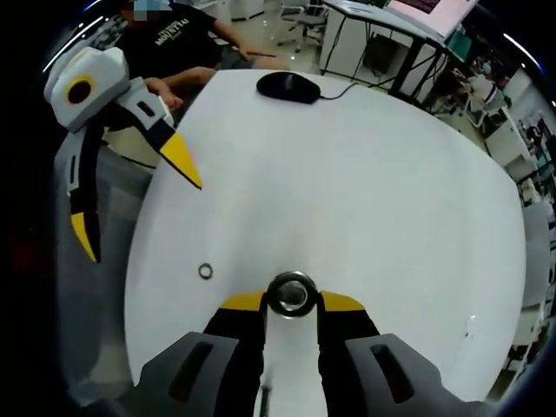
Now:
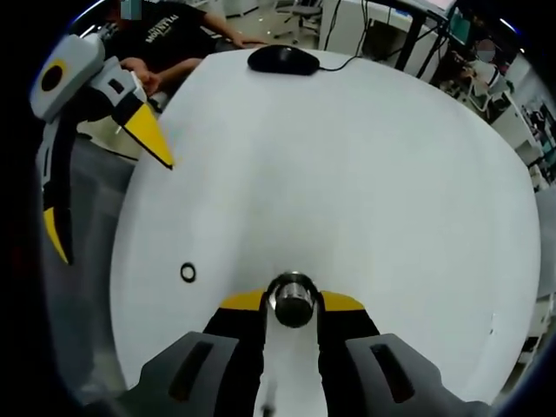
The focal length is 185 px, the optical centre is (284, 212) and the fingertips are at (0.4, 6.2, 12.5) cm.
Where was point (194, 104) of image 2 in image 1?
[206, 123]
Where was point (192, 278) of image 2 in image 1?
[209, 276]
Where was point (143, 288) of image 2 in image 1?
[161, 285]
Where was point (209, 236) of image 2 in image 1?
[222, 242]
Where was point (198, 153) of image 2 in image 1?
[212, 171]
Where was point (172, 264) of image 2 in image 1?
[189, 264]
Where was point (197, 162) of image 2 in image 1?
[211, 178]
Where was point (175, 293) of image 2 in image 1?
[190, 288]
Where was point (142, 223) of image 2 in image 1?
[161, 227]
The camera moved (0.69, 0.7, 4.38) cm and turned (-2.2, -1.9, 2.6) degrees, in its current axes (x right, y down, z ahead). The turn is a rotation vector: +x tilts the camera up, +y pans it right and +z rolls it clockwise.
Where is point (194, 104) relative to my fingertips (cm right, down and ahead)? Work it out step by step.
In image 1: (206, 123)
Lens distortion: too large to triangulate
Depth by eye ≈ 20.8 cm
Right of the camera ≈ -12.8 cm
Down from the camera ≈ -15.5 cm
Offset = (right, down, depth) − fingertips = (-12.8, -15.5, 20.8) − (0.4, 6.2, 12.5) = (-13.2, -21.7, 8.3) cm
Would the fingertips close on that exact spot? no
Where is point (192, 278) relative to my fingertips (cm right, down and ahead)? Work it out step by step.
In image 1: (209, 276)
Lens distortion: too large to triangulate
Depth by eye ≈ 14.8 cm
Right of the camera ≈ -8.4 cm
Down from the camera ≈ 6.1 cm
Offset = (right, down, depth) − fingertips = (-8.4, 6.1, 14.8) − (0.4, 6.2, 12.5) = (-8.8, -0.1, 2.3) cm
Would the fingertips close on that exact spot? no
